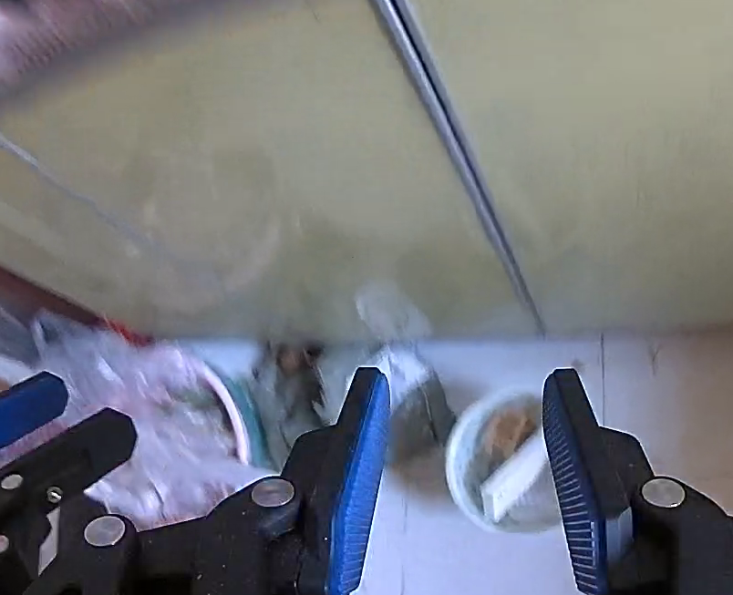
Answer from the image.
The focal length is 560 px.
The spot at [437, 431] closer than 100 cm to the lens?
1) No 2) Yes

2) Yes

